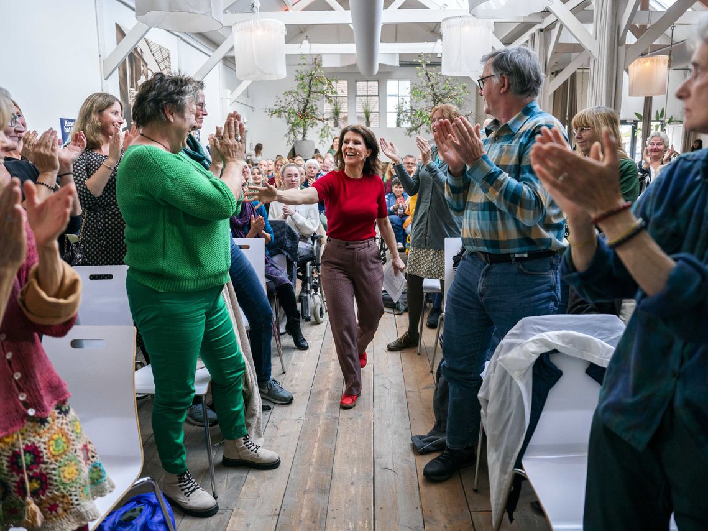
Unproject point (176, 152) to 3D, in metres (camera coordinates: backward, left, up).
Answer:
(-2.00, 0.64, 0.41)

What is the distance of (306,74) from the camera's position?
11522 mm

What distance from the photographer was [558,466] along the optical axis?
65.2 inches

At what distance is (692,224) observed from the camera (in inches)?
38.4

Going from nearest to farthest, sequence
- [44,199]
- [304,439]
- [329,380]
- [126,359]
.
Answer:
[44,199] → [126,359] → [304,439] → [329,380]

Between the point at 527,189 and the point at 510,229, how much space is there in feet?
0.63

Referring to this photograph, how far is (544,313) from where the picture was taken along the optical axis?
6.56 feet

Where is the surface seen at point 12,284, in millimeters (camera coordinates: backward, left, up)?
(-950, 585, -32)

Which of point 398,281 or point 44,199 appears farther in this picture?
point 398,281

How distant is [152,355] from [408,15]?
24.0 feet

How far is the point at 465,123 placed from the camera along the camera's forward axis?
172cm

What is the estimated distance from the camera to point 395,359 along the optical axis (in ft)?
12.5

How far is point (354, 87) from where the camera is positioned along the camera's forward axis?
1616 cm

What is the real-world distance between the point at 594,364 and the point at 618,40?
4.64m

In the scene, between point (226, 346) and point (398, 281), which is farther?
point (398, 281)

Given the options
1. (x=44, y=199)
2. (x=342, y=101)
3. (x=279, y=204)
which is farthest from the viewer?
(x=342, y=101)

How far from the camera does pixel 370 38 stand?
508 cm

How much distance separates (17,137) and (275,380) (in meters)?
1.81

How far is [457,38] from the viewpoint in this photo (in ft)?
14.8

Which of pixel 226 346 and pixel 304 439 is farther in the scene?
pixel 304 439

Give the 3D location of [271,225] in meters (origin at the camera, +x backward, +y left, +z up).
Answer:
(-4.09, 0.61, 0.30)

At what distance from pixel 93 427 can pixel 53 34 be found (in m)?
4.69

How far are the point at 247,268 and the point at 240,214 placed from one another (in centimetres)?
101
